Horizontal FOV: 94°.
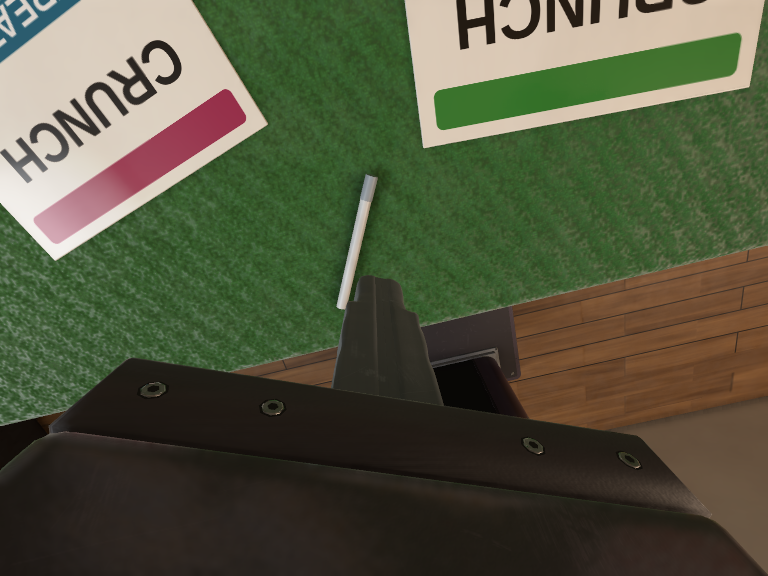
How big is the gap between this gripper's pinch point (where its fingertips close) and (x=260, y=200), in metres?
0.247

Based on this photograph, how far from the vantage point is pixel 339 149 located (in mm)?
360

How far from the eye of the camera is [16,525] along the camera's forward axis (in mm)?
39

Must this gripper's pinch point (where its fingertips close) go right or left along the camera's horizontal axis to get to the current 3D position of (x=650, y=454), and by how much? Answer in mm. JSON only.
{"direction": "right", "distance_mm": 60}

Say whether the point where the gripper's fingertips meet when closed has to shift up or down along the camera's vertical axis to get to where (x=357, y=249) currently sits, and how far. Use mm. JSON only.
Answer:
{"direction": "up", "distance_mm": 47}

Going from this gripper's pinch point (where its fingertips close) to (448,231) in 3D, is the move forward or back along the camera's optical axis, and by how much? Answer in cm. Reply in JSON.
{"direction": "forward", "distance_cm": 20.9}

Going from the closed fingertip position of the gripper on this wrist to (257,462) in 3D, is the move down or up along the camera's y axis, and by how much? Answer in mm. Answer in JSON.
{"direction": "down", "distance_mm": 20}

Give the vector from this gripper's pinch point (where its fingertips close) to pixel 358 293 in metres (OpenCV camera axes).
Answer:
(-0.007, -0.003, -0.026)

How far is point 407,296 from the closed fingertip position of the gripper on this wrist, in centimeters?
23.8

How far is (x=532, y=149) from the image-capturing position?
0.366 m

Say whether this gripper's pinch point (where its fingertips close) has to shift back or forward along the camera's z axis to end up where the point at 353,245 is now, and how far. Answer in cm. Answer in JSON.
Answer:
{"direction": "forward", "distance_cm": 20.0}

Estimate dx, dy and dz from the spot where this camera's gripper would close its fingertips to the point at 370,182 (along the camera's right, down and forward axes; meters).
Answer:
(-0.009, -0.111, 0.174)

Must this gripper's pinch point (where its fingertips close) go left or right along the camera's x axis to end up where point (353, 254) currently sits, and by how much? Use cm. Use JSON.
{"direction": "left", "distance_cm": 2.9}

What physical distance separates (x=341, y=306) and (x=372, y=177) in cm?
14.5

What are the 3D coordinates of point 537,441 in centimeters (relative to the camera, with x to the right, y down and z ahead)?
(3.1, 3.1, 7.2)

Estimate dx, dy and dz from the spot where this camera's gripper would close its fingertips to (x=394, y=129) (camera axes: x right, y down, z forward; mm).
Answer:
(14, -162, 170)

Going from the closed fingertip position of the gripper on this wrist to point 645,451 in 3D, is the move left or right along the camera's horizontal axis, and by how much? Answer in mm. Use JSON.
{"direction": "right", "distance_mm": 60}

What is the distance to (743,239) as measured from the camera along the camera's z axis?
408 mm
